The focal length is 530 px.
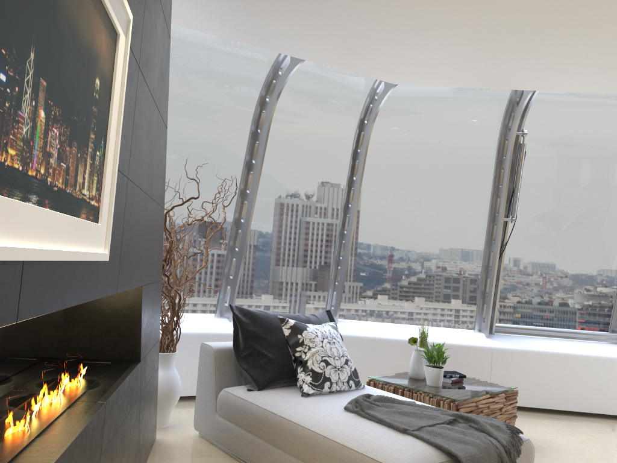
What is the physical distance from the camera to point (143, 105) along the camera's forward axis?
2214 millimetres

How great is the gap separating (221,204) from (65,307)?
155 inches

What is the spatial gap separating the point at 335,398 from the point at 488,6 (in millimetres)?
2604

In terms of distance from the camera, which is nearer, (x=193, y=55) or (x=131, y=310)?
(x=131, y=310)

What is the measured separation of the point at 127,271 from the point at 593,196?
512 centimetres

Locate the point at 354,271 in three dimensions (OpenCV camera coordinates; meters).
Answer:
(0.52, 0.45, 6.05)

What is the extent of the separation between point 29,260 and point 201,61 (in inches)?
158

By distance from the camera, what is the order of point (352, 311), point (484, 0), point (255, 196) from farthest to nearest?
point (352, 311), point (255, 196), point (484, 0)

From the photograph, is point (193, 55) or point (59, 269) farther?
point (193, 55)

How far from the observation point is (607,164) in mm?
5553

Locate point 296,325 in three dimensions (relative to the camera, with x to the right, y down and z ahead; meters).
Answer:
(-0.08, 0.67, 3.81)

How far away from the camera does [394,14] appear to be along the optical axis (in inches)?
130

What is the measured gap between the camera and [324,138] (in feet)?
18.2

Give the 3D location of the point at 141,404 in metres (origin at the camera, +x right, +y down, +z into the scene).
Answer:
(-0.91, 0.94, 2.92)

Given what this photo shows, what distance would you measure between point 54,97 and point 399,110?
474 centimetres

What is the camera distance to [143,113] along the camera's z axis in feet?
7.35

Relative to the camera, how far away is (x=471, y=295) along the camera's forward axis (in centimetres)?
598

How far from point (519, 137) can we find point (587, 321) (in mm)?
2256

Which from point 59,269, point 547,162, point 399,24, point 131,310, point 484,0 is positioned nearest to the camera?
point 59,269

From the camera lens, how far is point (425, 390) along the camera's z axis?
415cm

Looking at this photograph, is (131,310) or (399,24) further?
(399,24)

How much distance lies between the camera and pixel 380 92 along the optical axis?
5372 millimetres

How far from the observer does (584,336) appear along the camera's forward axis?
579 centimetres
